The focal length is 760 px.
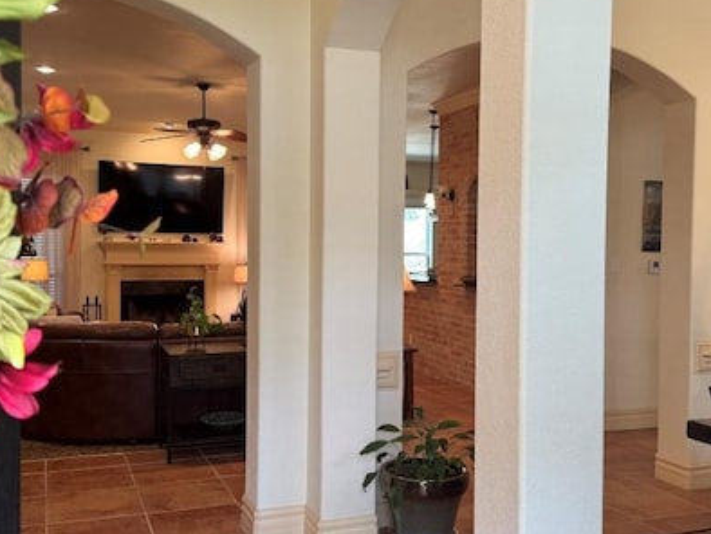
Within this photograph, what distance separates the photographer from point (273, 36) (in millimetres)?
3623

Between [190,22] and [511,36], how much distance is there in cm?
204

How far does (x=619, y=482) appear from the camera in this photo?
4715mm

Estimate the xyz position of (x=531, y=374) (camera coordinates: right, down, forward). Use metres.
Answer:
(0.46, 0.28, 1.97)

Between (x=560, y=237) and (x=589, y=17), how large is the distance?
0.59 m

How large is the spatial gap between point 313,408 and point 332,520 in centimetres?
52

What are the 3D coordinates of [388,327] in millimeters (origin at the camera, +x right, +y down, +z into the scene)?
(171, 305, 3860)

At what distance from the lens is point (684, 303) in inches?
180

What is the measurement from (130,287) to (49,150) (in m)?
10.0

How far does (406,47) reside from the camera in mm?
3927

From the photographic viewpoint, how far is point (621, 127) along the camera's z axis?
6.09 m

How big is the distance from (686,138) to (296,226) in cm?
248

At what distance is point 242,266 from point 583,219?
28.6 ft

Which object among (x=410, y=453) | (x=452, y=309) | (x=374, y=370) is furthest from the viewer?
(x=452, y=309)

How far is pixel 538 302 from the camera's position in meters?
1.97

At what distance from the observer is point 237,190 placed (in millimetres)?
10870

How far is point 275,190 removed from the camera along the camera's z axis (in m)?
3.66

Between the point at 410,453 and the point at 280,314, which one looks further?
the point at 410,453

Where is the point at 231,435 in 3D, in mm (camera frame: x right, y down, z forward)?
(-865, 1184, 5402)

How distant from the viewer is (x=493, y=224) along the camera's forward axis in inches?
82.7

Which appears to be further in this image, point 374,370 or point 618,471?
point 618,471

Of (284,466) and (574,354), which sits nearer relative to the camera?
(574,354)

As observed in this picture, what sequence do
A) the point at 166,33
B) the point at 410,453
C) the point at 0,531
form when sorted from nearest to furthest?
the point at 0,531 → the point at 410,453 → the point at 166,33
